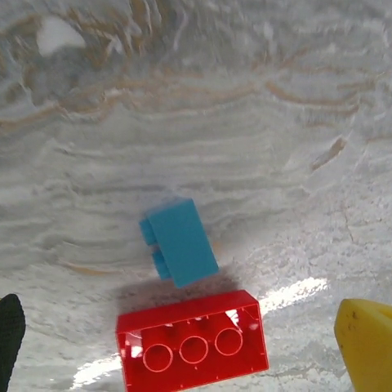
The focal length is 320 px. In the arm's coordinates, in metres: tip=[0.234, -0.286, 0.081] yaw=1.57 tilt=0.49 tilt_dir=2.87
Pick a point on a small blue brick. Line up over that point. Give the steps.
Small blue brick: pixel (179, 242)
Spot straight below the gripper: (162, 284)
Offset right in the picture ≈ 0.007 m
Offset up in the picture ≈ 0.017 m
Picture right, in the arm's axes = (cos(yaw), sin(yaw)) = (cos(1.57), sin(1.57)) = (0.001, 1.000)
Picture up, in the arm's axes = (-sin(yaw), cos(yaw)) = (-1.000, 0.001)
Move = offset right · picture right + offset up · picture up = 0.007 · (0.001, 1.000) + 0.017 · (-1.000, 0.001) = (-0.017, 0.007) m
New position = tip + move = (0.234, -0.286) + (-0.017, 0.007) = (0.217, -0.279) m
Length of the move = √((-0.017)² + 0.007²) = 0.018 m
Lined up already (within 0.02 m)? 0.018 < 0.02, so yes
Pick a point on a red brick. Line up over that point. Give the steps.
Red brick: pixel (192, 351)
Spot straight below the gripper: (162, 284)
Offset right in the picture ≈ 0.014 m
Offset up in the picture ≈ -0.033 m
Picture right, in the arm's axes = (cos(yaw), sin(yaw)) = (cos(1.57), sin(1.57)) = (0.001, 1.000)
Picture up, in the arm's axes = (-sin(yaw), cos(yaw)) = (-1.000, 0.001)
Move = offset right · picture right + offset up · picture up = 0.014 · (0.001, 1.000) + (-0.033) · (-1.000, 0.001) = (0.033, 0.014) m
New position = tip + move = (0.234, -0.286) + (0.033, 0.014) = (0.267, -0.272) m
Length of the move = √(0.033² + 0.014²) = 0.036 m
Lined up already (within 0.02 m)? 0.036 ≥ 0.02, so no
